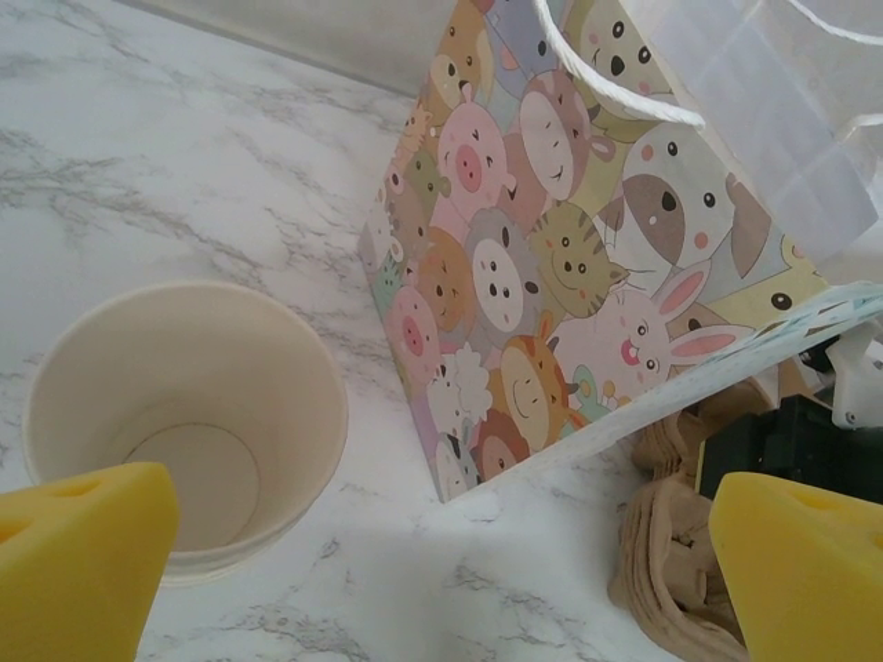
Operator: Need the left-right offset of the bag @ (571, 248) wrt the fingertips.
Robot: right 5.2 centimetres
Operator: Would the gripper still be short of the bag @ (571, 248) after advancing 6 centimetres in the direction it points? (yes/no)
Robot: yes
